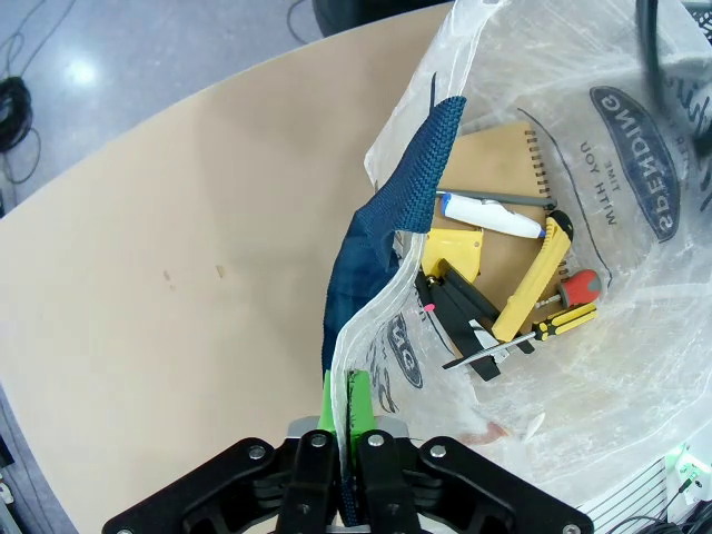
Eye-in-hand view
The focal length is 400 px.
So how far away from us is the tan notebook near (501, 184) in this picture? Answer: 340 mm
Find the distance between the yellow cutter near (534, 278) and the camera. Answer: 316 mm
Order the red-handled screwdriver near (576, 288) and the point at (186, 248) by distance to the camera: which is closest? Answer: The red-handled screwdriver near (576, 288)
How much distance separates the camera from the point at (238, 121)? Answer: 380 mm
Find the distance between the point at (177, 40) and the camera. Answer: 1174 mm
